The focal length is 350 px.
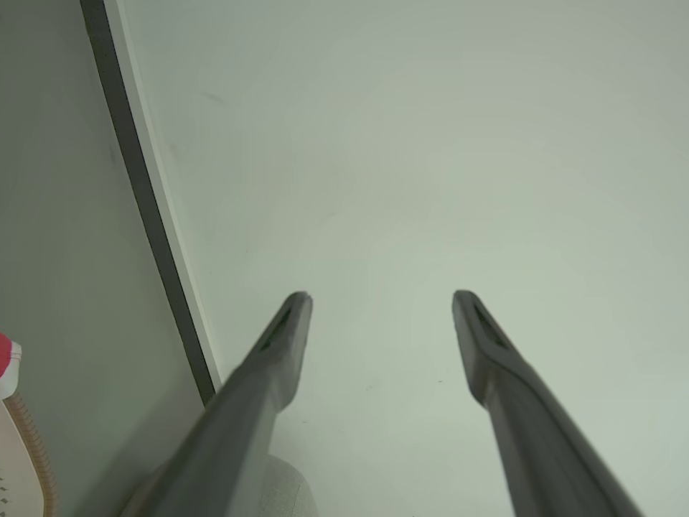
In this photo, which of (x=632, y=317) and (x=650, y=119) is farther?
(x=632, y=317)

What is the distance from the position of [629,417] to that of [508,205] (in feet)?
2.038

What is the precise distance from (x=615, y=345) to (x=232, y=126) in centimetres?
87.4

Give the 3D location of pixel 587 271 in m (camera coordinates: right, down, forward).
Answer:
(0.470, 0.023, 0.631)

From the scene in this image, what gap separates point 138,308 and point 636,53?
3.168ft

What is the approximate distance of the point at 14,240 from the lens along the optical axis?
1.589 feet

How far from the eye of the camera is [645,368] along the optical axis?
2.253ft

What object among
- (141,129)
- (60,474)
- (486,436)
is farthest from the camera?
(486,436)

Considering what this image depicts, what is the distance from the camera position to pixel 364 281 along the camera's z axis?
27.95 inches

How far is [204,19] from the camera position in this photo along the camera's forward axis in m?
0.571

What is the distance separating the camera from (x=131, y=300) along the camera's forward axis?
2.256 feet

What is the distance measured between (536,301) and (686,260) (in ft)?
0.930

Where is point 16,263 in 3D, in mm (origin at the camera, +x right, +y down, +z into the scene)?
(-440, 7, 486)

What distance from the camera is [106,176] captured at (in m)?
0.639

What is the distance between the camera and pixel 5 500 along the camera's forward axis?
354 millimetres

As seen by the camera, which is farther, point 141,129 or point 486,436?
point 486,436

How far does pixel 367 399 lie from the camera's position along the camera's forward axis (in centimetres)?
83.0

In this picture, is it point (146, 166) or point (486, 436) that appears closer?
point (146, 166)

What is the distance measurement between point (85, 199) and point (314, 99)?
1.343ft

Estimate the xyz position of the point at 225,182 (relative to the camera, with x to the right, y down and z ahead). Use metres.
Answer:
(-0.218, -0.140, 0.670)

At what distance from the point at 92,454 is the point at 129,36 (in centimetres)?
69.0

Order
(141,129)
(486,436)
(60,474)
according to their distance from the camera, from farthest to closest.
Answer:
1. (486,436)
2. (141,129)
3. (60,474)

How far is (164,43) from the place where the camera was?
592mm
